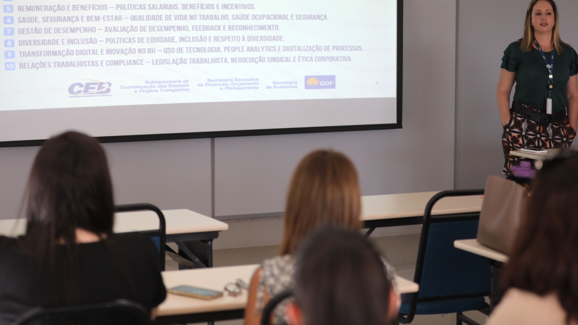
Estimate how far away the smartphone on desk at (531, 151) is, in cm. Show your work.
Endpoints: (520, 150), (547, 151)
Actual size ≈ 17.2 cm
Size in pixels = √((547 − 520)² + (151 − 150)²) = 27 px
Focal length ≈ 650 px
Depth = focal length × actual size / size in pixels = 650 × 17.2 / 27 = 414.1 cm
